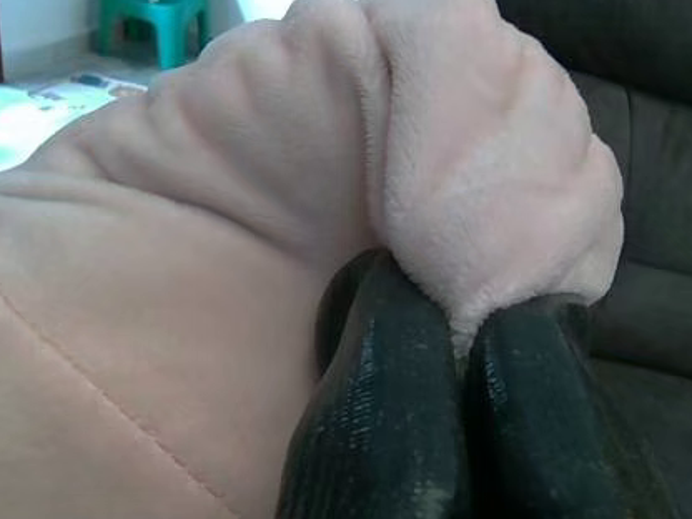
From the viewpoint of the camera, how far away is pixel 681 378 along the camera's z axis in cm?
78.4

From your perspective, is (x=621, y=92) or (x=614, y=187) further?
(x=621, y=92)

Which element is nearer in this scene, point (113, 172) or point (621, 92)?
point (113, 172)

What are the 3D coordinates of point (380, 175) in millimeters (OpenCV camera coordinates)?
(5, -12, 95)

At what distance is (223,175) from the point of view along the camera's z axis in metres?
0.110

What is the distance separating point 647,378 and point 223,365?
77.7 cm

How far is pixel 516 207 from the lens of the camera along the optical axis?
0.080 metres

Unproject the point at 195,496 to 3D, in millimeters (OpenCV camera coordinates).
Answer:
(-20, 31, 91)

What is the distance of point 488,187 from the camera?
0.081 metres

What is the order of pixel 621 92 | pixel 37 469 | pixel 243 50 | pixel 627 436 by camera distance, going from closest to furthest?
pixel 627 436 < pixel 37 469 < pixel 243 50 < pixel 621 92

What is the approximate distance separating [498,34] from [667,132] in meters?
0.734

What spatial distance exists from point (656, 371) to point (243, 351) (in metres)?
0.794

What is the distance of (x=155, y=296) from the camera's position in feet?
0.339

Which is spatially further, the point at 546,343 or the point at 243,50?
the point at 243,50

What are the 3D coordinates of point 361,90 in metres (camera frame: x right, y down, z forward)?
(0.002, -0.025, 0.099)

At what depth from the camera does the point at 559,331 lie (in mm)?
68

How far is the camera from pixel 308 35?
107mm

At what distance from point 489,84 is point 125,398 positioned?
0.068 m

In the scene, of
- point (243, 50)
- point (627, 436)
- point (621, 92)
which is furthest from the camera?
point (621, 92)

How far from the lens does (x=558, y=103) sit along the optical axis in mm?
100

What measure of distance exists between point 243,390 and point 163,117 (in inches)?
1.90

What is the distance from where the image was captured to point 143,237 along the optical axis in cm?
10.7
